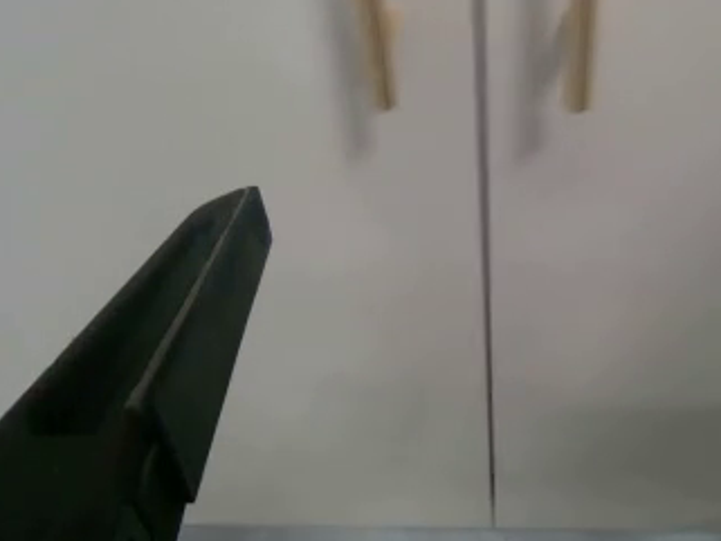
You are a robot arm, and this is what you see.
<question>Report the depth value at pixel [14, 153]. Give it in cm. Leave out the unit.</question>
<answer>34.6</answer>
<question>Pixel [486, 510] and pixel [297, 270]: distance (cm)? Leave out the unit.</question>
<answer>30.5</answer>
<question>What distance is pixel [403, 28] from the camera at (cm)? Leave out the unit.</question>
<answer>27.0</answer>
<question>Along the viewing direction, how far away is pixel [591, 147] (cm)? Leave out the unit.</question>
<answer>29.7</answer>
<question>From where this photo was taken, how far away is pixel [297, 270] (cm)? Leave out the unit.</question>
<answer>38.3</answer>
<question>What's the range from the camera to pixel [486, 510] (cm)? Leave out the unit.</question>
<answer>58.0</answer>
